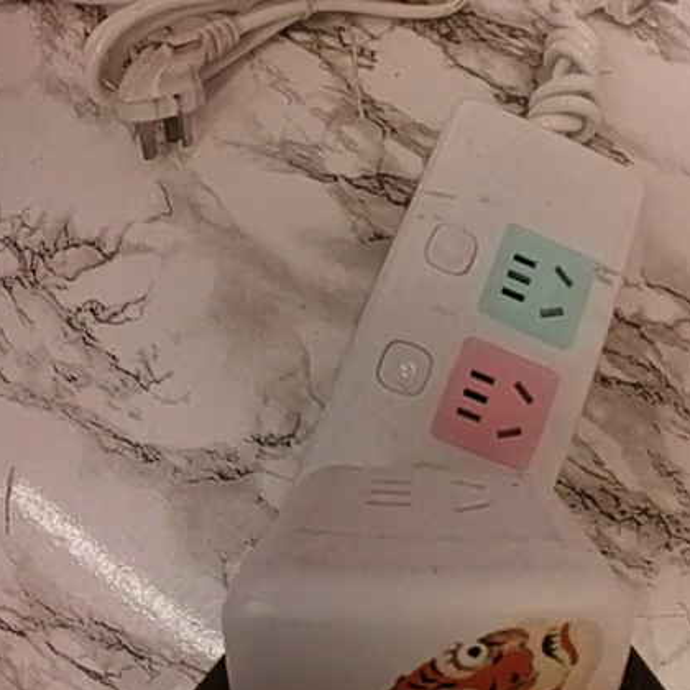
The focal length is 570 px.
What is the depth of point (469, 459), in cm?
17.5
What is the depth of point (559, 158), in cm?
18.6
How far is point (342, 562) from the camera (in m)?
0.072
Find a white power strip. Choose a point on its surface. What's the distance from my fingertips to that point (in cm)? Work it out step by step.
Where the fingertips would meet: pixel (403, 677), depth ~ 9.4 cm
White power strip: pixel (467, 370), depth ~ 17.7 cm
Forward = object depth - fingertip depth = 17.7 - 9.4 = 8.3 cm
Right of the fingertips ~ 2.1 cm
Down from the fingertips ~ -5.8 cm
Straight-line distance = sqrt(forward**2 + right**2 + down**2) = sqrt(8.3**2 + 2.1**2 + (-5.8)**2) = 10.3 cm
